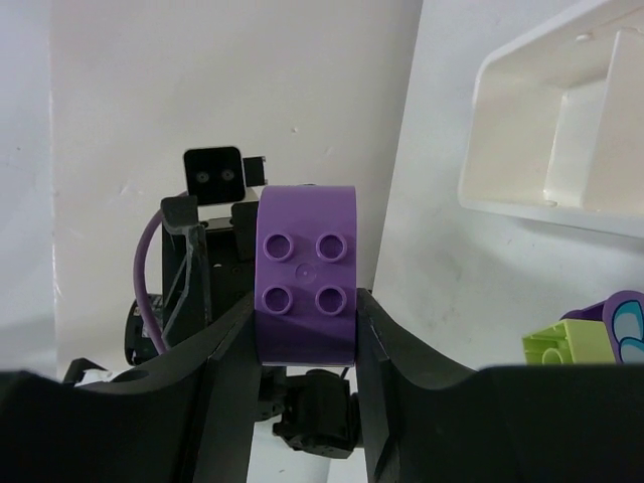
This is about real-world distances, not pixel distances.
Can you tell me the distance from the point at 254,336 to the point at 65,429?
80 millimetres

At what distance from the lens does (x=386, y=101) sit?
0.678 metres

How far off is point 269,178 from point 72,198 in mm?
327

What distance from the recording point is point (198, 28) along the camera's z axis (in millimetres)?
613

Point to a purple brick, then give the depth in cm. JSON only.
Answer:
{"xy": [307, 267], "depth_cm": 12.3}

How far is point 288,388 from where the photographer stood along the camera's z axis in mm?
450

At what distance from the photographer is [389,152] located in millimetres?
703

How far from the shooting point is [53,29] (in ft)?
1.933

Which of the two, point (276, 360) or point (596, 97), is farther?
point (596, 97)

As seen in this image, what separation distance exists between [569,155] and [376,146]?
467 mm

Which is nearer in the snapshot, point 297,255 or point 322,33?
point 297,255

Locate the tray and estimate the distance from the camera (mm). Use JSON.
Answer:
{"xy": [534, 122], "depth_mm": 258}

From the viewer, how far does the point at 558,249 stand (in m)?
0.256

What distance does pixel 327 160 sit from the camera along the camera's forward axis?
2.278 ft

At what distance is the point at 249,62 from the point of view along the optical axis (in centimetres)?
63.6

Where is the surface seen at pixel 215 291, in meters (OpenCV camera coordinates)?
(-0.063, 0.027, 0.232)

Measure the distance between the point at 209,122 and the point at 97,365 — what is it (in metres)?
0.401

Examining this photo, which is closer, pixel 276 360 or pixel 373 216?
pixel 276 360

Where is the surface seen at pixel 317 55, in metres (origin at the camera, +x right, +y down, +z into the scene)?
(-0.011, -0.307, 0.646)
